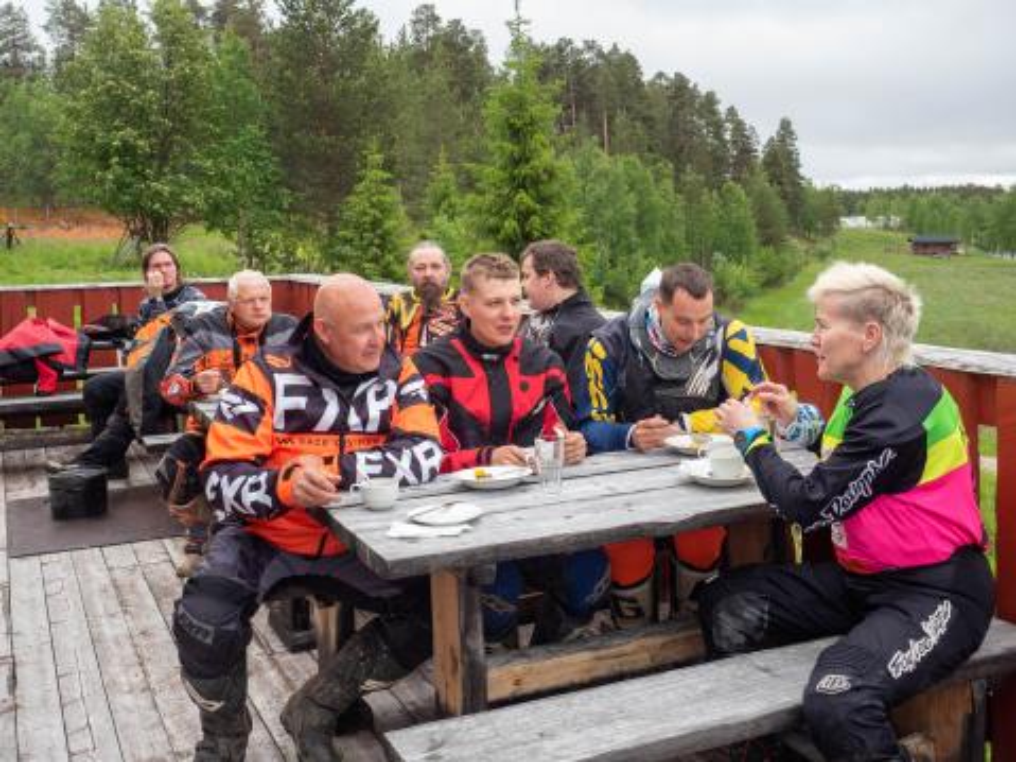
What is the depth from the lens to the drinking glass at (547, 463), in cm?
292.6
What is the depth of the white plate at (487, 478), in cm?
293.6
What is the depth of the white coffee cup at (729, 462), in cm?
293.9
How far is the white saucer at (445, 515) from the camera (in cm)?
261.7
